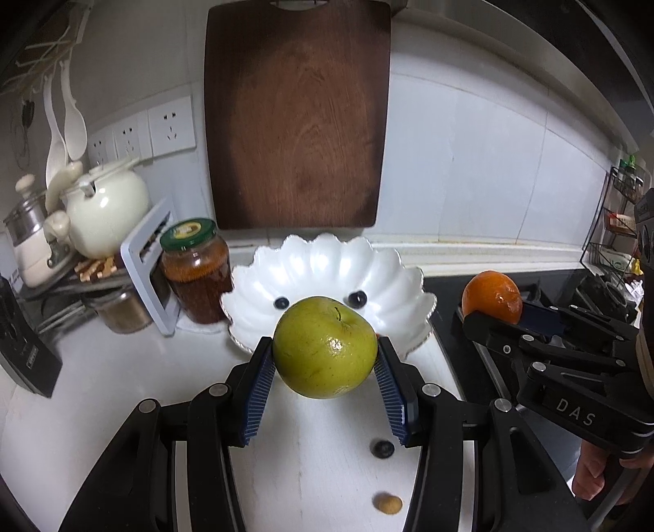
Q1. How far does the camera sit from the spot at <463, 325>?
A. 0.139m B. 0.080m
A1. A.

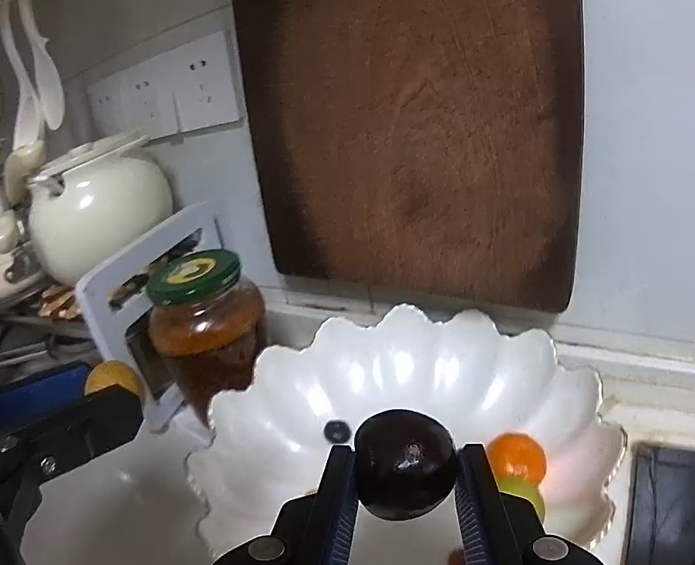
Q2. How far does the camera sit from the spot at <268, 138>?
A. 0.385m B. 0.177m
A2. A.

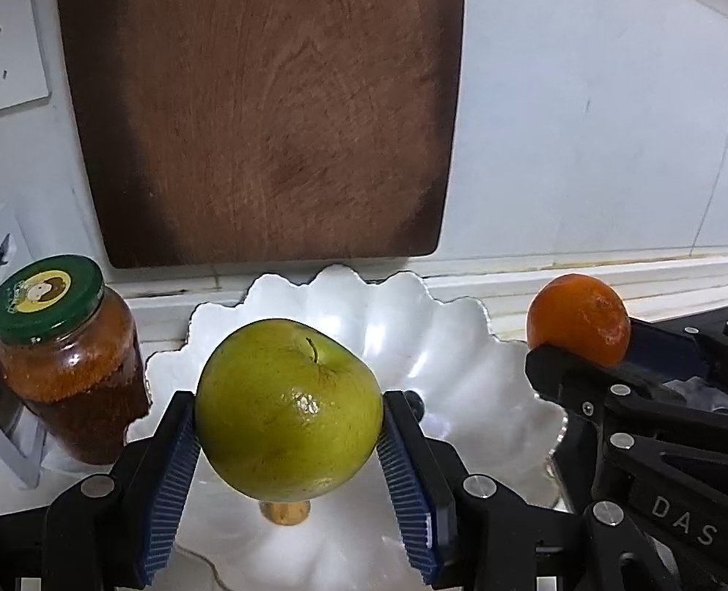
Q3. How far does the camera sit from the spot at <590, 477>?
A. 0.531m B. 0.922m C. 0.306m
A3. C.

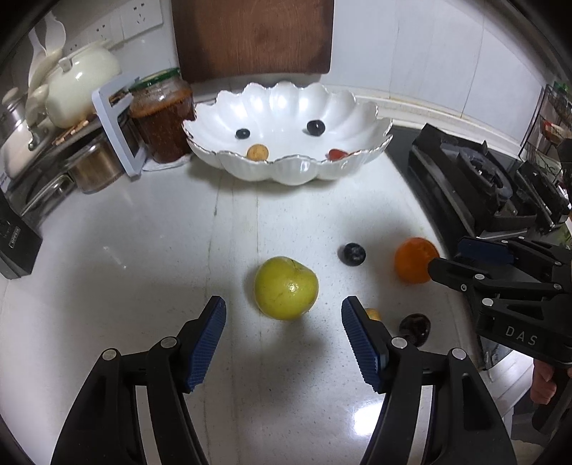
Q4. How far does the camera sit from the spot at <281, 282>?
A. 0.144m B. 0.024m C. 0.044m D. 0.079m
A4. A.

